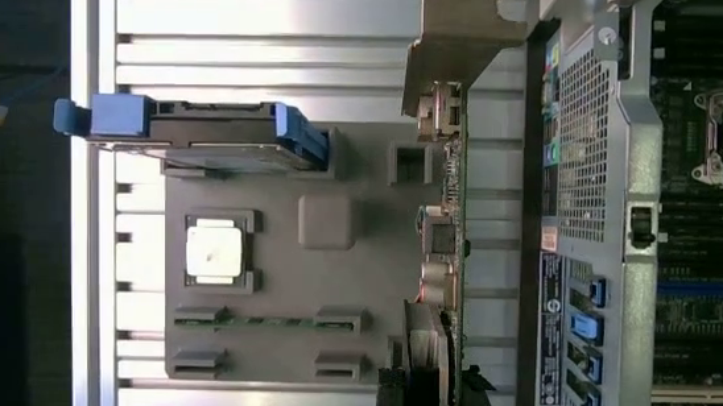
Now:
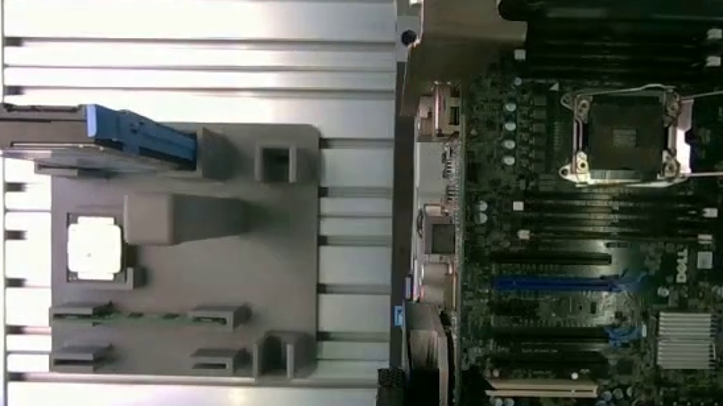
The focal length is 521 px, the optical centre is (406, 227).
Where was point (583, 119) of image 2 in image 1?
[718, 119]
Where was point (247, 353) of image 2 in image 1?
[368, 360]
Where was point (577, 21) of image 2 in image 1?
[712, 19]
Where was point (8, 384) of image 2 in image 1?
[119, 390]
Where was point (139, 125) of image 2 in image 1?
[303, 125]
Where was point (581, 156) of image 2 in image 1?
[715, 157]
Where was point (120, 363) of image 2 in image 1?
[239, 369]
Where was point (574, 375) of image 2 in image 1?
[708, 380]
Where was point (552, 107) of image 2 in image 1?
[686, 107]
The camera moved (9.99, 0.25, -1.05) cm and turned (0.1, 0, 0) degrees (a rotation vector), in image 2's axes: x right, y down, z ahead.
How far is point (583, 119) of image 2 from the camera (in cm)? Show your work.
In image 1: (718, 119)
Lens distortion: small
Without the rotation = (718, 119) rotated by (-0.1, 0, 0) degrees = (718, 120)
Disparity in x = 718 − 583 = 135 px
Pixels from centre = 718 − 406 = 312 px
Depth = (focal length × move right − pixels from centre × move ahead) / disparity = (521 × 9.99 − 312 × (-1.05)) / 135 = (5204.79 − (-327.6)) / 135 = 5532.39 / 135 = 41.0 cm
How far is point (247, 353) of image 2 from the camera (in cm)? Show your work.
In image 1: (368, 360)
Lens distortion: small
Without the rotation = (368, 360) rotated by (-0.1, 0, 0) degrees = (368, 361)
Disparity in x = 368 − 247 = 121 px
Pixels from centre = 368 − 406 = -38 px
Depth = (focal length × move right − pixels from centre × move ahead) / disparity = (521 × 9.99 − (-38) × (-1.05)) / 121 = (5204.79 − 39.9) / 121 = 5164.89 / 121 = 42.7 cm
